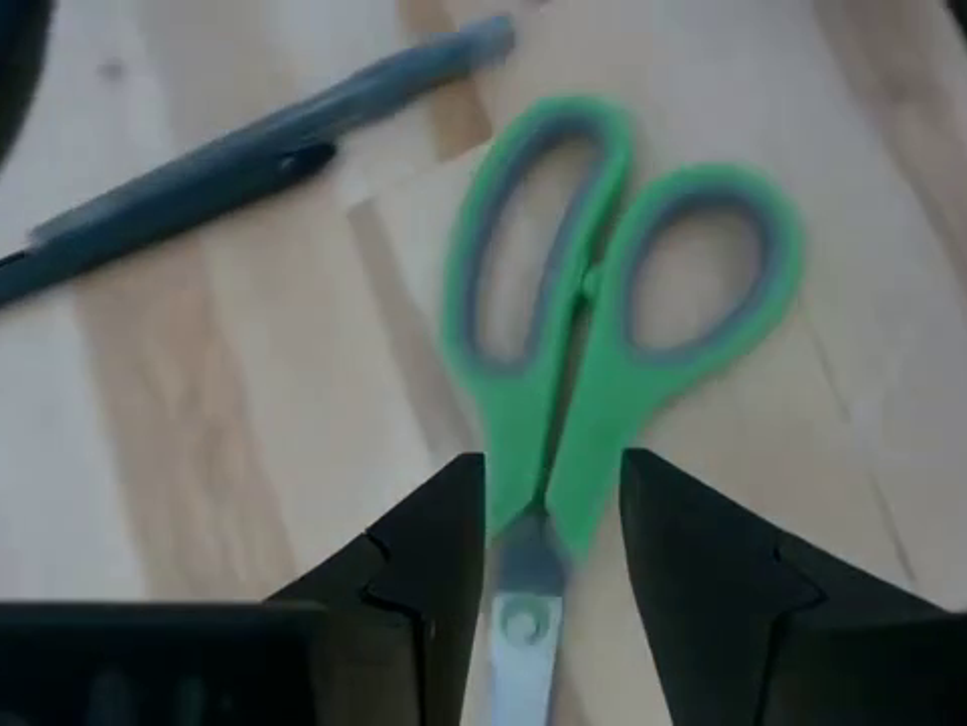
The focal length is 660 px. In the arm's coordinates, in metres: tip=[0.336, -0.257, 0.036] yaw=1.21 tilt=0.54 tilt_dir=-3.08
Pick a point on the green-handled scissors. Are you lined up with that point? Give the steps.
Green-handled scissors: at (553, 482)
Going straight down, the gripper lands at: (580, 478)
Error right in the picture ≈ -0.006 m
Error up in the picture ≈ -0.001 m
Picture right, in the arm's axes = (cos(yaw), sin(yaw)) = (cos(1.21), sin(1.21)) = (0.353, 0.936)
Picture up, in the arm's axes = (-sin(yaw), cos(yaw)) = (-0.936, 0.353)
Move = error right × picture right + error up × picture up = -0.006 × (0.353, 0.936) + (-0.001) × (-0.936, 0.353) = (-0.001, -0.006) m
Target = tip + move = (0.336, -0.257) + (-0.001, -0.006) = (0.335, -0.263) m
Length of the move = √((-0.001)² + (-0.006)²) = 0.006 m
Lined up (within 0.02 m)? 0.006 < 0.02, so yes
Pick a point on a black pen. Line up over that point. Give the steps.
Black pen: at (194, 190)
Going straight down, the gripper lands at: (580, 478)
Error right in the picture ≈ -0.102 m
Error up in the picture ≈ 0.076 m
Picture right, in the arm's axes = (cos(yaw), sin(yaw)) = (cos(1.21), sin(1.21)) = (0.353, 0.936)
Picture up, in the arm's axes = (-sin(yaw), cos(yaw)) = (-0.936, 0.353)
Move = error right × picture right + error up × picture up = -0.102 × (0.353, 0.936) + 0.076 × (-0.936, 0.353) = (-0.107, -0.069) m
Target = tip + move = (0.336, -0.257) + (-0.107, -0.069) = (0.229, -0.326) m
Length of the move = √((-0.107)² + (-0.069)²) = 0.127 m
Lined up already (within 0.02 m)? 0.127 ≥ 0.02, so no
